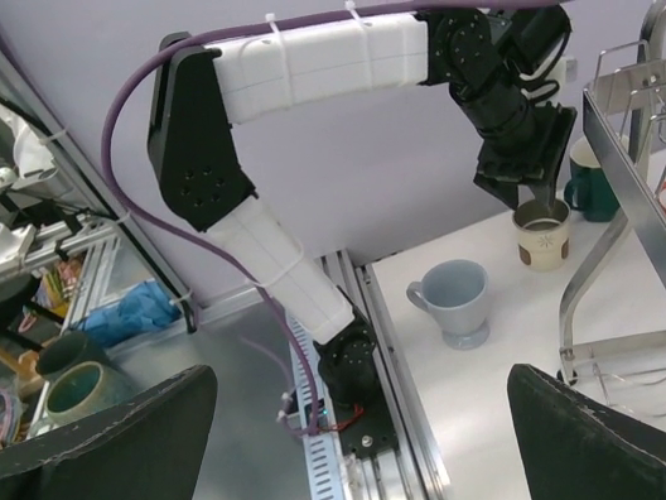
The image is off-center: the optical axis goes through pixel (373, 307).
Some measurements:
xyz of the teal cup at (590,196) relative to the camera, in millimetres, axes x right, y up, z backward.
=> [312, 159, -704]
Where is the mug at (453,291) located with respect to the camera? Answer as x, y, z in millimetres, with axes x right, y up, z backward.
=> [107, 22, -660]
